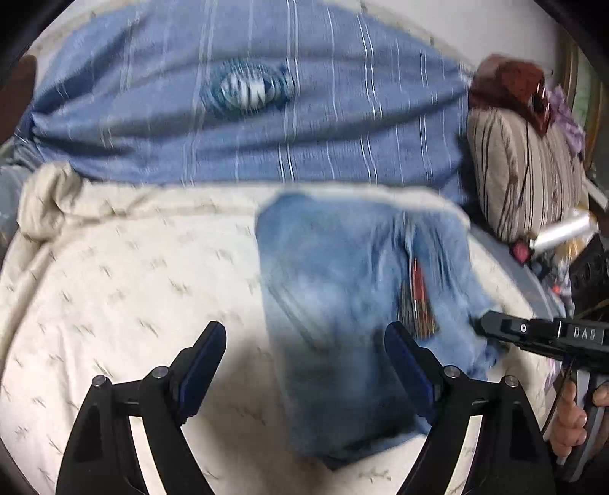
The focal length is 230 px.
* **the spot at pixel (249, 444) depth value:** 11.5 centimetres.
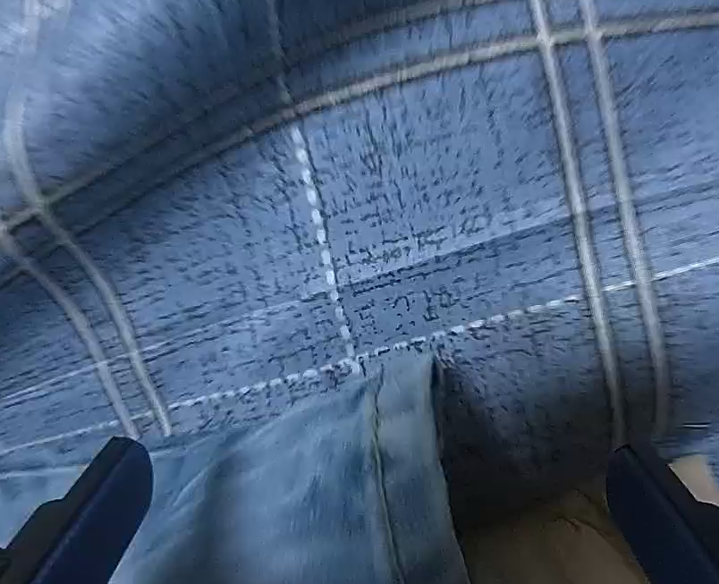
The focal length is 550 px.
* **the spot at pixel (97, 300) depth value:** 13.8 centimetres.
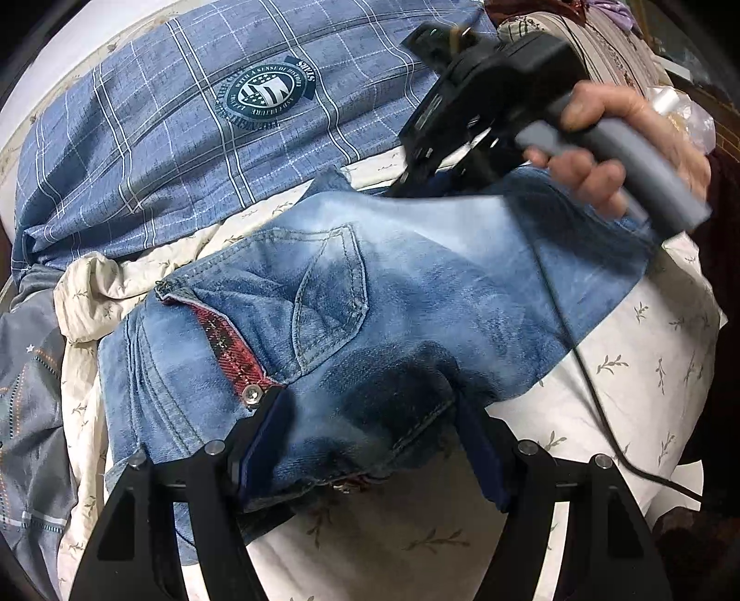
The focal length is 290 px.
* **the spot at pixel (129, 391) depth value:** 11.5 centimetres.
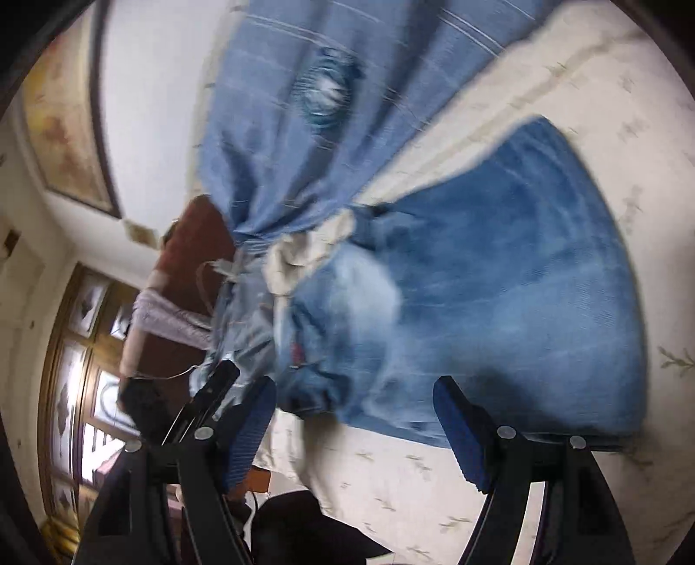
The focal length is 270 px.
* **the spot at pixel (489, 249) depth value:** 14.1 centimetres.
